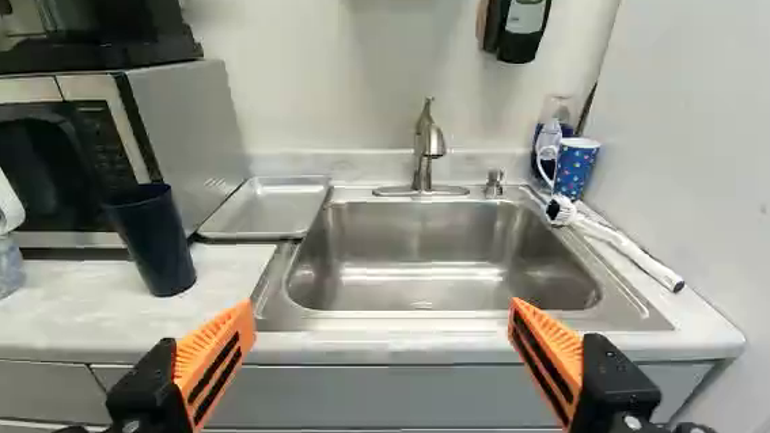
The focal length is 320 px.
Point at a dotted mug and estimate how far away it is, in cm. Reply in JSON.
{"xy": [575, 167], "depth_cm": 71.2}
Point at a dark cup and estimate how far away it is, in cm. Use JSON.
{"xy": [152, 243], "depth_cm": 44.6}
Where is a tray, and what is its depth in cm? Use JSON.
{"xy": [266, 209], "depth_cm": 74.0}
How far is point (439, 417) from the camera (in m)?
0.480
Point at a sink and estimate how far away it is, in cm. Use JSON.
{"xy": [443, 264], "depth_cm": 82.6}
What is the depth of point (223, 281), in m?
0.527
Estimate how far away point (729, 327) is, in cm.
42.7
